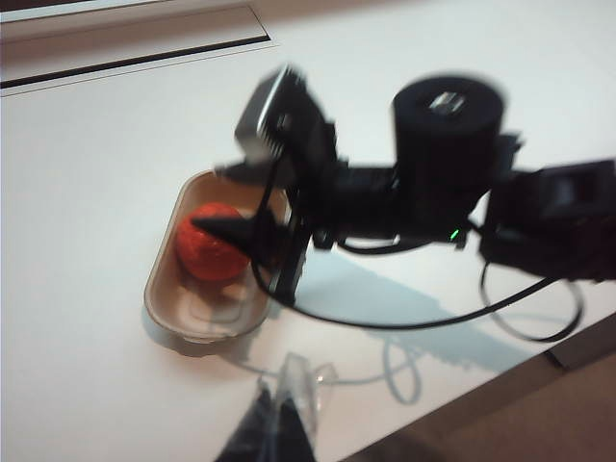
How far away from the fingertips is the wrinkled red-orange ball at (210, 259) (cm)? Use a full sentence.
Measured from the fingertips, the wrinkled red-orange ball at (210, 259) is 32.4 cm away.
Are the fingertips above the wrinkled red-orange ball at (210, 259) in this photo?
No.
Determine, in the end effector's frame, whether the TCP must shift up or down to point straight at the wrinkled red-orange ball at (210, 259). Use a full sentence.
In the end effector's frame, pointing straight at the wrinkled red-orange ball at (210, 259) requires the gripper to move down.
